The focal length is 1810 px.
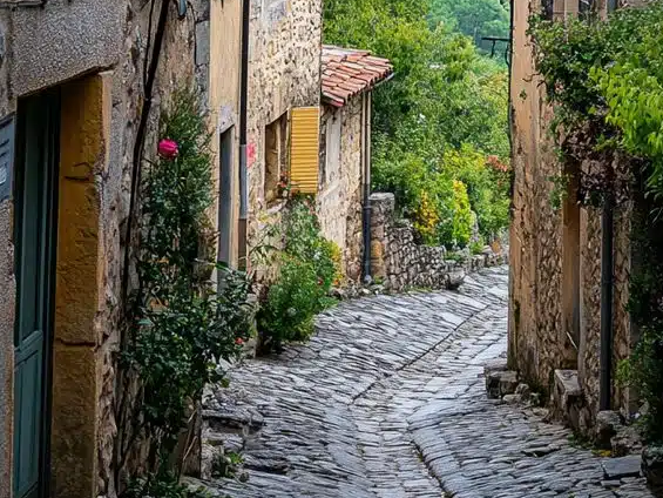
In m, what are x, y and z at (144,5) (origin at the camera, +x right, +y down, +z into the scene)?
(-0.85, -1.11, 8.34)

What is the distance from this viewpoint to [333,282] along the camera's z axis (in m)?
22.1

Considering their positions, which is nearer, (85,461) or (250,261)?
(85,461)

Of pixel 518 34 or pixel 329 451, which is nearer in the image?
pixel 329 451

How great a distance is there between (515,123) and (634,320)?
7.19 metres

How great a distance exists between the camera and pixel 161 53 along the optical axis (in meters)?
8.79

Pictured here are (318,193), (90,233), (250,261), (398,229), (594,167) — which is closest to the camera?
(90,233)

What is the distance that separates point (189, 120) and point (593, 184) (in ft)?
10.8

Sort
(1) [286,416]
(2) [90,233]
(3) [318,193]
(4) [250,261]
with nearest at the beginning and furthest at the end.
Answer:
(2) [90,233] → (1) [286,416] → (4) [250,261] → (3) [318,193]

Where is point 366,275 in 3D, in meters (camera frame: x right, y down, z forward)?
(0.50, 0.37, 25.71)

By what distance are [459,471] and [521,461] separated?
1.44 ft

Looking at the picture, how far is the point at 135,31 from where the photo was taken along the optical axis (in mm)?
8109

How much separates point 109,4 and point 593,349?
6.67m

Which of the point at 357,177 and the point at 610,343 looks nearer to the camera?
the point at 610,343

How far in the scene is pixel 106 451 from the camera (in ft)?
25.5

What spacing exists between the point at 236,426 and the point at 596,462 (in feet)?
9.04

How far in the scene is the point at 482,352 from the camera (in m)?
22.1

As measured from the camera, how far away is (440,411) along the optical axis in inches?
638

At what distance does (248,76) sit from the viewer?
18135mm

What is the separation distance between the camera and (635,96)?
979cm

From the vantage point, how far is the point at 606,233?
1264 cm

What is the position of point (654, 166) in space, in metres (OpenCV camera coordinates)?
(1.79, -0.46, 9.95)

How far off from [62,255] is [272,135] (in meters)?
13.2
